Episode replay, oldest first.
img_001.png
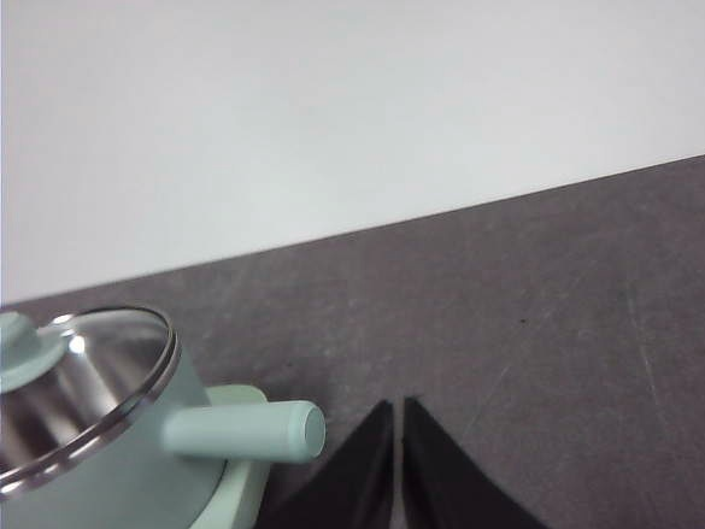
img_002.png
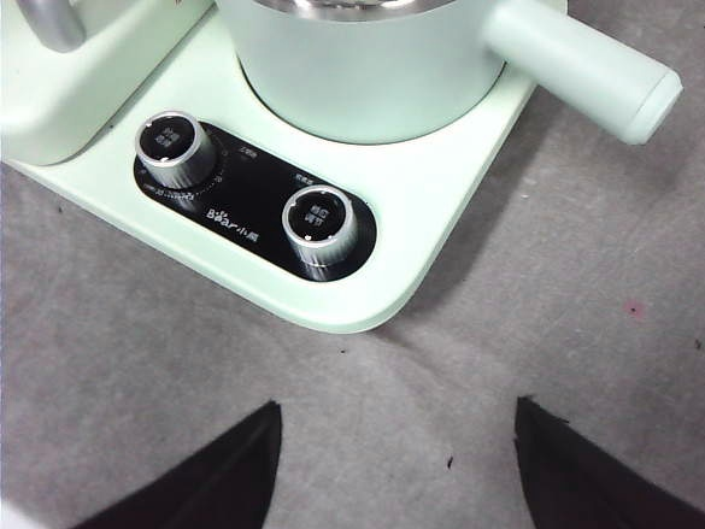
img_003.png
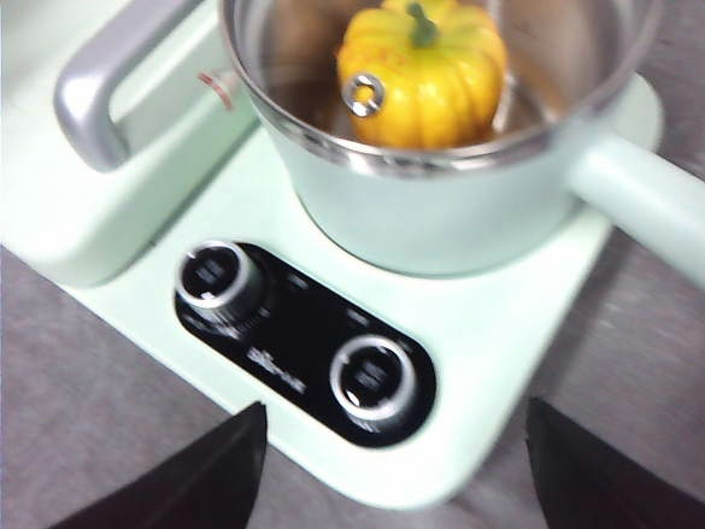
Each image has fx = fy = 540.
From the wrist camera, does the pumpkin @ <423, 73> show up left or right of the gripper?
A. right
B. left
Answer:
A
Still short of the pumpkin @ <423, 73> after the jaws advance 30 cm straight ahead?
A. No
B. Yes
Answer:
A
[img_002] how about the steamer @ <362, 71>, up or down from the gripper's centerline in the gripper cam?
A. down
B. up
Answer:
B
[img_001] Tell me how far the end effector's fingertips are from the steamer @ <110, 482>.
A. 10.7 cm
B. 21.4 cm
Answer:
B
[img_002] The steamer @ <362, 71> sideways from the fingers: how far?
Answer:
Left: 1.5 cm
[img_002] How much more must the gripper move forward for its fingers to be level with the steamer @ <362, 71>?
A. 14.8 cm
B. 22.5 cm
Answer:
A
